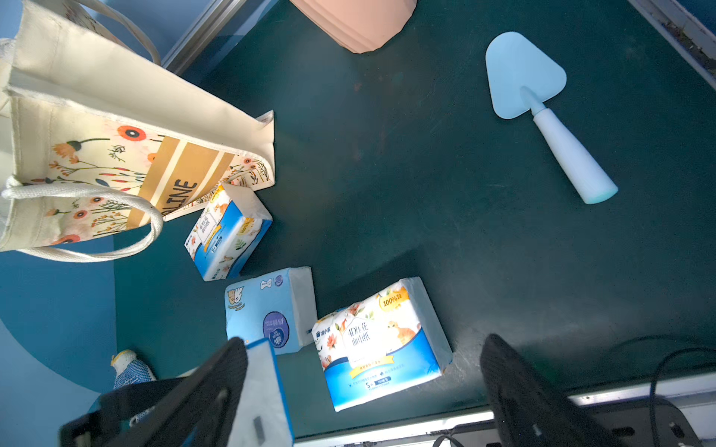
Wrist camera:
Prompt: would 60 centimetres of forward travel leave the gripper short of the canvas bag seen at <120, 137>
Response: no

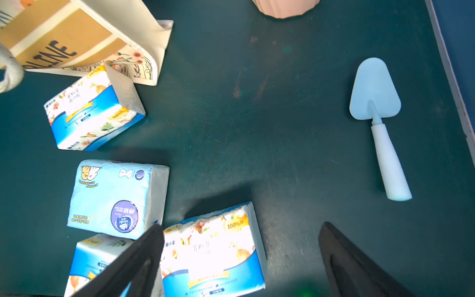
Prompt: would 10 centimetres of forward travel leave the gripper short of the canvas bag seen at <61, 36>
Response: yes

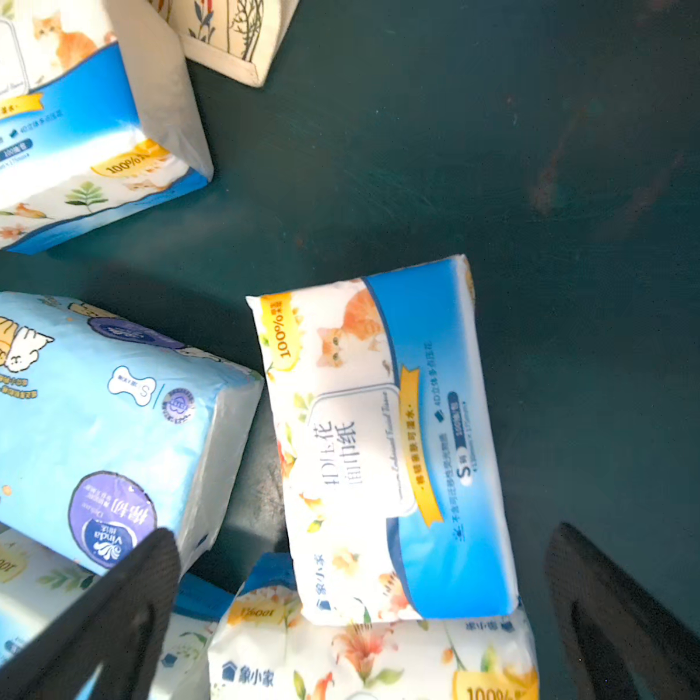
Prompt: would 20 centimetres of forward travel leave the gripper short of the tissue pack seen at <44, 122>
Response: no

